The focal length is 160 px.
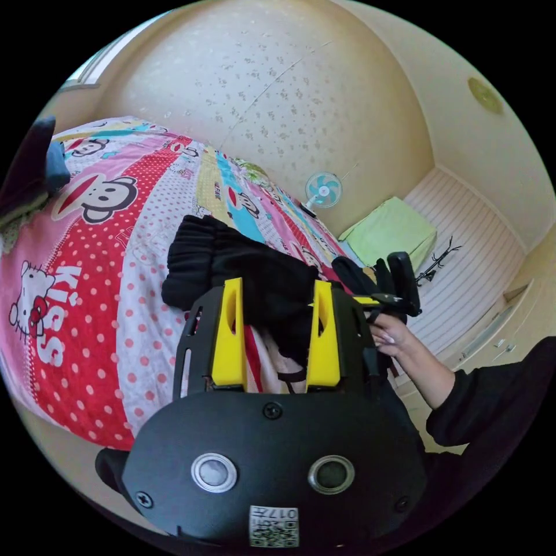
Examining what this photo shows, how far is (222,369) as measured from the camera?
0.064m

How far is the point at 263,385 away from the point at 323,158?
6.312 ft

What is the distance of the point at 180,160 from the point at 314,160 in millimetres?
1390

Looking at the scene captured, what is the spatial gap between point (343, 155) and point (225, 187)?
1.569 metres

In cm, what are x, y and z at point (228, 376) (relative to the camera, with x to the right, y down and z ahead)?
(-2.3, 4.0, 6.2)

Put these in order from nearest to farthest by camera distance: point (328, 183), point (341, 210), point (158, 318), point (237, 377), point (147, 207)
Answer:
point (237, 377) < point (158, 318) < point (147, 207) < point (328, 183) < point (341, 210)

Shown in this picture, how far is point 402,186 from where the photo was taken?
1817 mm

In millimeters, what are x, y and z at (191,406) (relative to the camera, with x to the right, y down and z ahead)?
(-32, 44, 44)

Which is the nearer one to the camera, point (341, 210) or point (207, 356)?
point (207, 356)

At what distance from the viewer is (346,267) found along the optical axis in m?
0.623

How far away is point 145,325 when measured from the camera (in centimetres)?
13.1

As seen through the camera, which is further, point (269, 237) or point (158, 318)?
point (269, 237)

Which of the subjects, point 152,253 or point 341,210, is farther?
point 341,210

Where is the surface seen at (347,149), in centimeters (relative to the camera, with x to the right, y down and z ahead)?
(72.3, -145.5, 133.3)

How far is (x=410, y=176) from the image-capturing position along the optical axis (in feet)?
5.551

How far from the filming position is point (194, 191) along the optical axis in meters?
0.406

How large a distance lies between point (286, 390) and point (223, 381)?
181mm

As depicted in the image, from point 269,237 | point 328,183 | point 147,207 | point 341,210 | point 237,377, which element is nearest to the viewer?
point 237,377

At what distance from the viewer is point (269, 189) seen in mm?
1124

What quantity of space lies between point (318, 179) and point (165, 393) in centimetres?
177.2

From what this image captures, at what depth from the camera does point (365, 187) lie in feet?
5.756

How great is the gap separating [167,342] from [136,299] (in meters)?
0.060

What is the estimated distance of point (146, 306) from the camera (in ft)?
0.472
